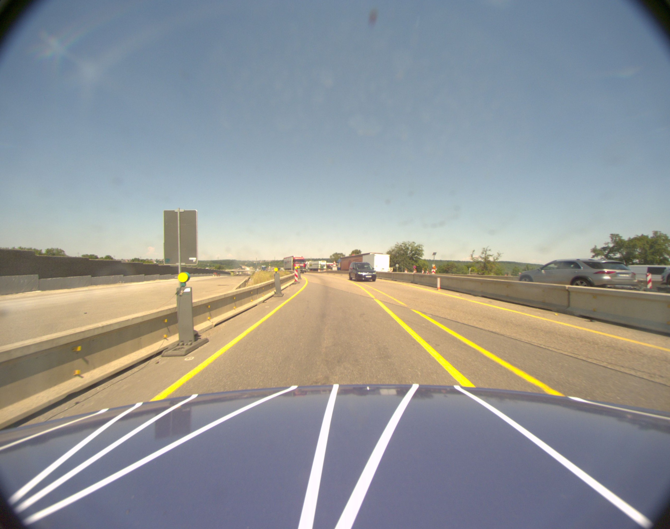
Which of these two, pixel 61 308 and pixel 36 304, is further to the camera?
pixel 36 304

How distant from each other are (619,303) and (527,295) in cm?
257

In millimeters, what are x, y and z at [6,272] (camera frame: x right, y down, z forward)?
(-36276, 615, 25863)

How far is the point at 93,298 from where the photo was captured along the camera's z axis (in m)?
19.8

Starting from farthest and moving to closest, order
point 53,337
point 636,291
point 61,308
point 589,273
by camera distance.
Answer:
1. point 61,308
2. point 589,273
3. point 636,291
4. point 53,337

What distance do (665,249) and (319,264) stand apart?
67509 mm

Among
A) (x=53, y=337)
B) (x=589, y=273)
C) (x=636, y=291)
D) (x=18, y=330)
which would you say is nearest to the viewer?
(x=53, y=337)

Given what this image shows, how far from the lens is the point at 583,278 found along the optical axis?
37.5ft

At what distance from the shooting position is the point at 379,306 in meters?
8.77

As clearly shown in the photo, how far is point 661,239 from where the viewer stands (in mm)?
42266

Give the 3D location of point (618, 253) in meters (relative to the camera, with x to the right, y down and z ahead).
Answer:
(55.16, -2.77, 46.02)

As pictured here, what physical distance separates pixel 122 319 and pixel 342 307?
1049 centimetres

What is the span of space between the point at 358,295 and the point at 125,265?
194 ft

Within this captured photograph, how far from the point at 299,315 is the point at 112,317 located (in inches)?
408

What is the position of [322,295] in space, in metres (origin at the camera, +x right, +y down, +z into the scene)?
(-0.77, 1.51, 12.70)

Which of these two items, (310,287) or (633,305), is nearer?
(633,305)

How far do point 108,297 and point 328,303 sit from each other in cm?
2225

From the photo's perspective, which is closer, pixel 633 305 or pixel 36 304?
pixel 633 305

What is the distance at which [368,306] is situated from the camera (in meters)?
8.82

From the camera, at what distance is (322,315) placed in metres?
7.79

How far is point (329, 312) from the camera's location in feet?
27.0

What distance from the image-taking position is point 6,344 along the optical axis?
7.35m

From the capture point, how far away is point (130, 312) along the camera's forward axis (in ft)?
41.9
